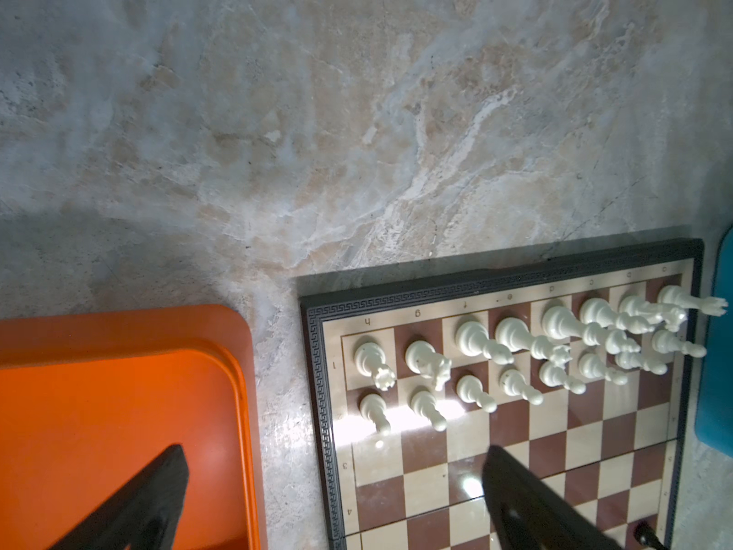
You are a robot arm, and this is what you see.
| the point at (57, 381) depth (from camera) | 0.145 m |
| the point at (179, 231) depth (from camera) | 0.156 m |
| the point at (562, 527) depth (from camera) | 0.067 m |
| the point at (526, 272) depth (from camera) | 0.205 m |
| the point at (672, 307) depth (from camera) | 0.207 m |
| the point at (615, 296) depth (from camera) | 0.230 m |
